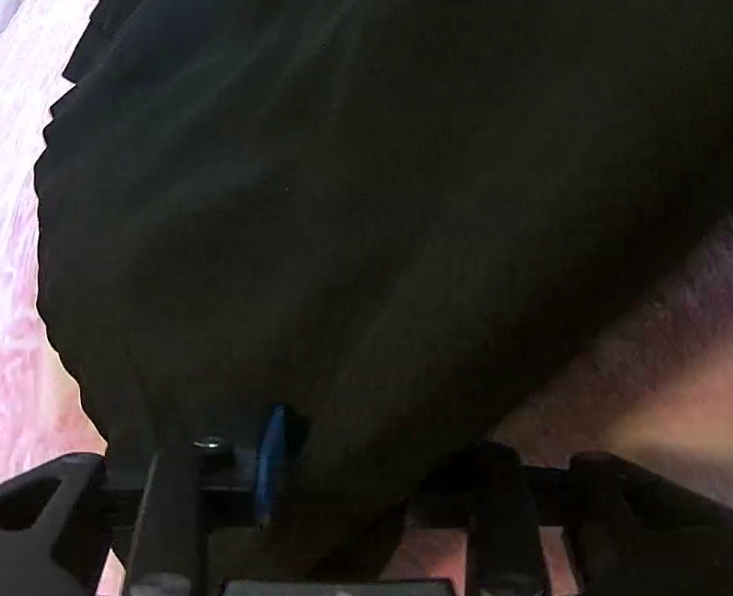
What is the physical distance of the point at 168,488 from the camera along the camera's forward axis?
8.7 centimetres

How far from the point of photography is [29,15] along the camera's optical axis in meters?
0.859

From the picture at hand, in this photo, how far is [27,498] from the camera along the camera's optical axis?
81 millimetres

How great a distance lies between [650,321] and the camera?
129 millimetres

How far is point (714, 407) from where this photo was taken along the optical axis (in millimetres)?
114

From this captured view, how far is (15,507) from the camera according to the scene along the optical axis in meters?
0.078

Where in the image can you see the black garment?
(429, 99)

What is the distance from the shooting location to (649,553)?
6.5cm

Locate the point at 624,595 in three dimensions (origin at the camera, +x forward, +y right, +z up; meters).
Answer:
(0.058, 0.030, -0.033)

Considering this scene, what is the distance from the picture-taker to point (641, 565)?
0.205ft
